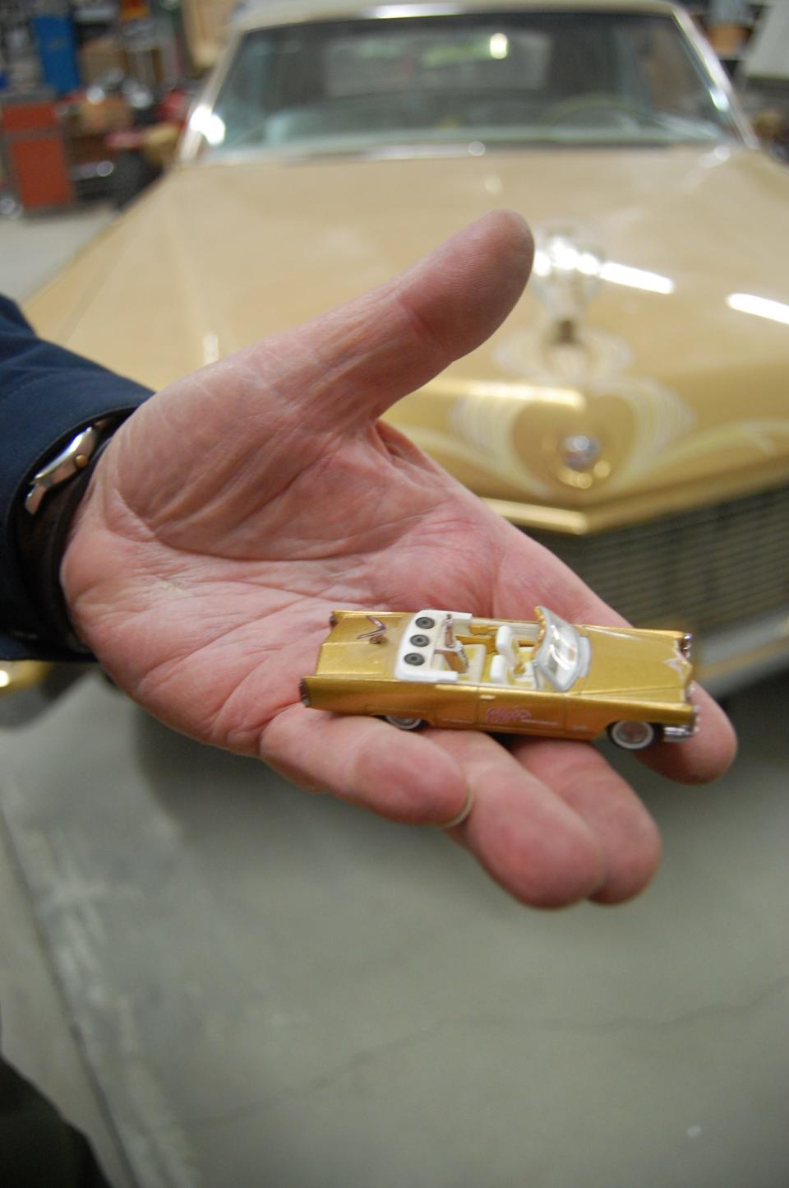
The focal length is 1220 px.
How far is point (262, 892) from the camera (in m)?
2.228
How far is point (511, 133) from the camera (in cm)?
304.1
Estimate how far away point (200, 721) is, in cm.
141.1
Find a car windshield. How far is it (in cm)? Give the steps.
Position in the image: (467, 85)
Edge pixels: (196, 109), (713, 80)
Apparent size = √((713 - 196)² + (109 - 80)²) = 518 px
Physical size ≈ 135.0 cm
Depth = focal length × physical size / apparent size = 1220 × 135.0 / 518 = 318.0 cm
